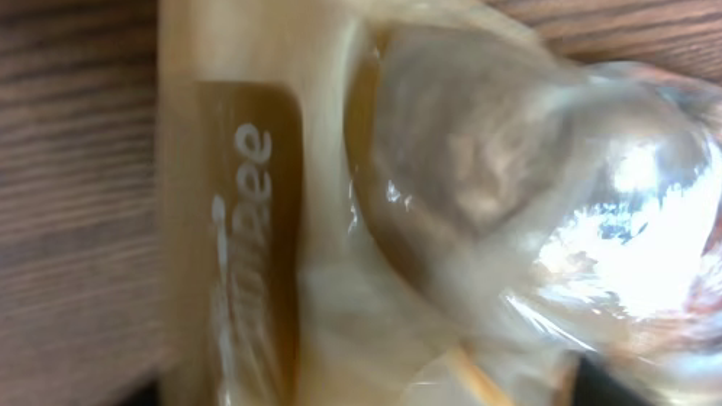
Give me the depth of the point at (280, 158). Answer: ~13 cm.
Looking at this photo, what's the depth of the point at (635, 54)? Answer: ~12 cm.
Depth of the point at (390, 50) from the viewer? Answer: ~11 cm.
What is the distance between the camera and the point at (374, 63)? Answer: ~11 cm.
Let me know the depth of the point at (361, 47). Answer: ~11 cm.
Camera distance of the point at (138, 86)? Answer: ~11 cm.
Camera distance of the point at (551, 122)? Answer: ~13 cm.
If you stretched a string from the point at (551, 122) straight to the point at (138, 86), how long would it be? Answer: ~11 cm.
